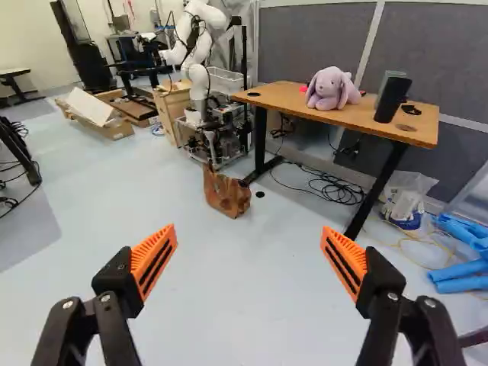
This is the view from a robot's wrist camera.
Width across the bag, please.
0.373 m

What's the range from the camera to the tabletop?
1.088 m

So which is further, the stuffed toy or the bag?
The bag

